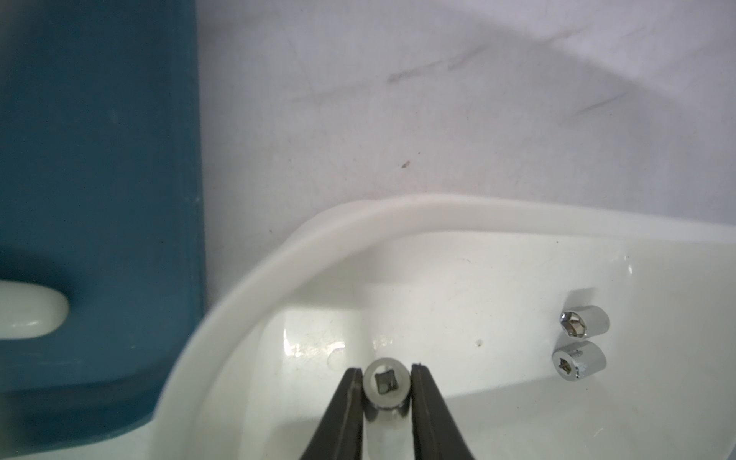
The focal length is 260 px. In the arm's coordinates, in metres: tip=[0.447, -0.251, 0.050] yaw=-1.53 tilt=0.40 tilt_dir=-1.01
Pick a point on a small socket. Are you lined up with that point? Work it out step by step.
Small socket: pixel (579, 360)
Spot straight below the gripper: (377, 375)
Gap right in the image ~ 0.132 m
Gap up in the image ~ -0.040 m, after correcting for the viewing angle (in raw pixels, the point is above the landing spot)
Image right, in the arm's axes = (cos(yaw), sin(yaw)) = (cos(-1.53), sin(-1.53)) = (0.041, -0.999)
Image up, in the arm's axes = (-sin(yaw), cos(yaw)) = (0.999, 0.041)
Move = gap right * image right + gap up * image up = 0.132 * (0.041, -0.999) + (-0.040) * (0.999, 0.041) = (-0.035, -0.134) m
Goal = tip + move = (0.447, -0.251) + (-0.035, -0.134) = (0.412, -0.385) m
Length of the move = sqrt((-0.035)**2 + (-0.134)**2) = 0.138 m
Lined up (within 0.02 m)? 0.138 >= 0.02, so no
